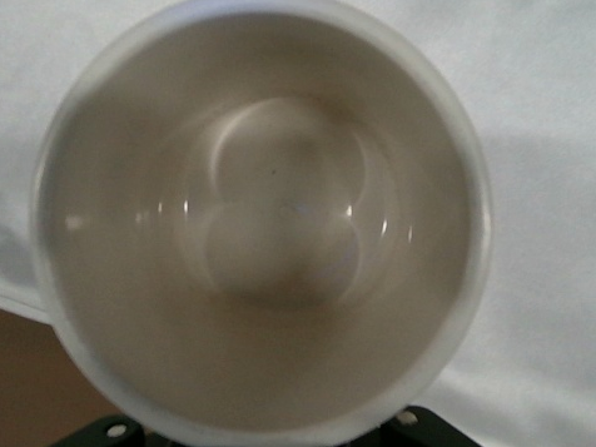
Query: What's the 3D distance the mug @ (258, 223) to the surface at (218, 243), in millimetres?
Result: 17 millimetres.
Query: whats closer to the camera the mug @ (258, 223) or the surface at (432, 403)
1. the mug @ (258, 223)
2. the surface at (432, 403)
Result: 1
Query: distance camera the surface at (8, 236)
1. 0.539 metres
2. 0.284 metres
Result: 2
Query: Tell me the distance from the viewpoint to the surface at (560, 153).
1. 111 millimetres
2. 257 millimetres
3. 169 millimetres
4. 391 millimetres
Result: 2
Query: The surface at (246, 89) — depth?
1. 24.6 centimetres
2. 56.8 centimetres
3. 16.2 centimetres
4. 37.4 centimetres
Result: 3
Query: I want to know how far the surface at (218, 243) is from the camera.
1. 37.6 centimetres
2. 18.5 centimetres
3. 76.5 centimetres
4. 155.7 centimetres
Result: 2
